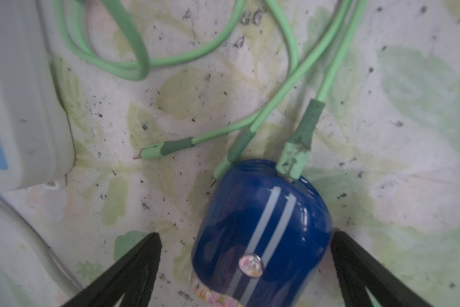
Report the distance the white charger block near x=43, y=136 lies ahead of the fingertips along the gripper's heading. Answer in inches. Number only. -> 1.4
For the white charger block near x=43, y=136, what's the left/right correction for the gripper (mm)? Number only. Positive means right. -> -125
